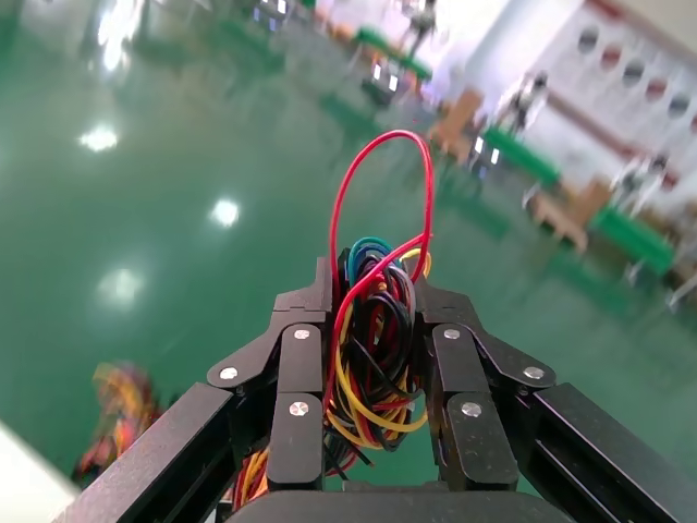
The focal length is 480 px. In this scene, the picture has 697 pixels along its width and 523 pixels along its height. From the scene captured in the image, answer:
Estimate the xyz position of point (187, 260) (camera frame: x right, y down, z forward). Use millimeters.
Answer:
(-734, -2, 2151)

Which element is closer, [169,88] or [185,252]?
[185,252]

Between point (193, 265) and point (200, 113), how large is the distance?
1.59 metres

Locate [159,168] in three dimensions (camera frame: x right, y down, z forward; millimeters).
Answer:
(-1032, -508, 2567)

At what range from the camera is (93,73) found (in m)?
2.97

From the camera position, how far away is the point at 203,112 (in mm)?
3336

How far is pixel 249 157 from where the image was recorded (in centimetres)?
318.9

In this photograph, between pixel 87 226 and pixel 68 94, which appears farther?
pixel 68 94

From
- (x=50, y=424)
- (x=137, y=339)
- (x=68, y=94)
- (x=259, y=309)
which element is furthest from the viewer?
(x=68, y=94)

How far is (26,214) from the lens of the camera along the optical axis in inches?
74.12

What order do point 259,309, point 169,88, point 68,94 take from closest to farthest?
point 259,309 → point 68,94 → point 169,88

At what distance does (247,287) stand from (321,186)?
1.36m

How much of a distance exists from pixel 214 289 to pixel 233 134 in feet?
5.27

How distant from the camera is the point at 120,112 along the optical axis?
110.05 inches

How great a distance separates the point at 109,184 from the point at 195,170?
0.56m

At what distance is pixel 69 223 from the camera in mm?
1957

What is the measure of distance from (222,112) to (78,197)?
5.343 feet

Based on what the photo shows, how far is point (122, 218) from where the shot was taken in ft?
7.01

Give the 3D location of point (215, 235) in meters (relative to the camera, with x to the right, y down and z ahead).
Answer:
(-0.674, -0.129, 2.383)

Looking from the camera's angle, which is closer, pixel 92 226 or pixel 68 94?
pixel 92 226

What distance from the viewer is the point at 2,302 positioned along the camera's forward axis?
1550 millimetres

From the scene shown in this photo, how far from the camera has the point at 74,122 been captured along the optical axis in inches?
98.30

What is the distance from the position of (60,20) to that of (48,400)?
305.8 centimetres
